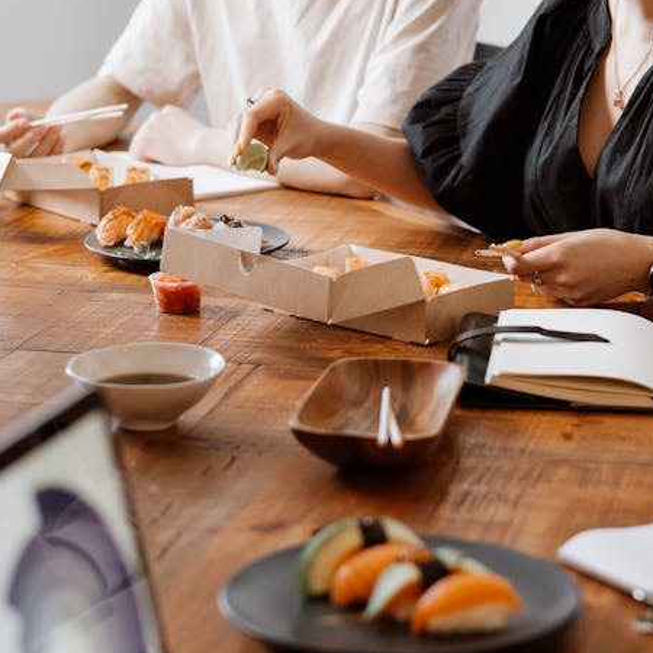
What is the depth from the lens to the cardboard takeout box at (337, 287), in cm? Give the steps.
Edge pixels: (162, 242), (507, 309)
Real size across the line of sight ≈ 38.0 cm
Apparent size = √((507 - 162)² + (309 - 242)²) = 351 px
Focal length ≈ 1660 px
Depth = focal length · real size / apparent size = 1660 · 38.0 / 351 = 179.7 cm
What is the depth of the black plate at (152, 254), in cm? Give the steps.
Edge pixels: (90, 252), (291, 241)
Real size across the line of sight ≈ 25.0 cm
Apparent size = √((291 - 90)² + (252 - 241)²) = 201 px
Depth = focal length · real size / apparent size = 1660 · 25.0 / 201 = 206.5 cm
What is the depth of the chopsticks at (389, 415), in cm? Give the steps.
Edge pixels: (385, 386), (394, 450)
Real size across the line of sight ≈ 5.3 cm
Apparent size = √((394 - 385)² + (450 - 386)²) = 65 px
Depth = focal length · real size / apparent size = 1660 · 5.3 / 65 = 135.4 cm
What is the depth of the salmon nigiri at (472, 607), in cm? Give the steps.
Edge pixels: (411, 614), (520, 604)
Real size across the line of sight ≈ 7.0 cm
Apparent size = √((520 - 411)² + (614 - 604)²) = 109 px
Depth = focal length · real size / apparent size = 1660 · 7.0 / 109 = 106.6 cm
